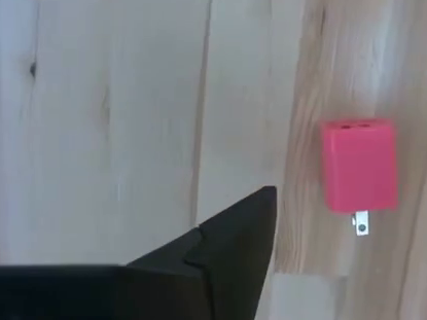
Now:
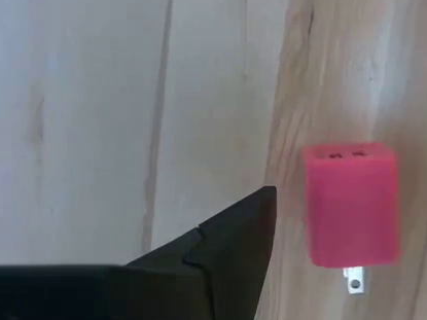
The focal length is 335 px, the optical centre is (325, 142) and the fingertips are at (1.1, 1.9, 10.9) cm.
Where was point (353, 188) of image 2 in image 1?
[361, 151]
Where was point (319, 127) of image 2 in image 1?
[331, 104]
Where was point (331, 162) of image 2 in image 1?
[342, 131]
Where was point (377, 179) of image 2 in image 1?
[380, 143]
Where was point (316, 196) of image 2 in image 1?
[331, 158]
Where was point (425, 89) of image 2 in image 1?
[417, 72]
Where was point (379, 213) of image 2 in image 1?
[381, 169]
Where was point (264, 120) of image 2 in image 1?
[287, 100]
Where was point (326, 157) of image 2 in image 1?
[338, 128]
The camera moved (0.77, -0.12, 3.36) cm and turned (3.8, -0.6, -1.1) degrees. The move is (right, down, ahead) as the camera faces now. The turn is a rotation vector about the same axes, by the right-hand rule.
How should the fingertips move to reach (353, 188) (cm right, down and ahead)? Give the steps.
In image 1: (361, 151)
Lens distortion: small
Corrected for the turn = (361, 151) rotated by (-3.8, 0.6, 1.1) degrees = (364, 174)
Shift in y = 174 - 188 = -14 px
Pixels from centre = 174 - 142 = 32 px
Depth = (focal length * move down - pixels from centre * move ahead) / shift = (335 * (-0.12) - 32 * 3.36) / (-14) = (-40.2 - 107.52) / (-14) = -147.72 / (-14) = 10.6 cm
Right of the camera = (x - centre x) * depth / focal length = (353 - 325) * 10.6 / 335 = 0.9 cm
Down from the camera = (y - centre y) * depth / focal length = (188 - 142) * 10.6 / 335 = 1.5 cm
Offset = (right, down, depth) - fingertips = (0.9, 1.5, 10.6) - (1.1, 1.9, 10.9) = (-0.2, -0.4, -0.3) cm
Would the fingertips close on that exact spot? yes
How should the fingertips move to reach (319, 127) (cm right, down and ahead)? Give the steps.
In image 1: (331, 104)
Lens distortion: small
Corrected for the turn = (331, 104) rotated by (-3.8, 0.6, 1.1) degrees = (335, 127)
Shift in x = 335 - 319 = 16 px
Pixels from centre = 335 - 325 = 10 px
Depth = (focal length * move right - pixels from centre * move ahead) / shift = (335 * 0.77 - 10 * 3.36) / 16 = (257.95 - 33.6) / 16 = 224.35 / 16 = 14.0 cm
Right of the camera = (x - centre x) * depth / focal length = (319 - 325) * 14.0 / 335 = -0.3 cm
Down from the camera = (y - centre y) * depth / focal length = (127 - 142) * 14.0 / 335 = -0.6 cm
Offset = (right, down, depth) - fingertips = (-0.3, -0.6, 14.0) - (1.1, 1.9, 10.9) = (-1.4, -2.5, 3.1) cm
Would the fingertips close on that exact spot? no
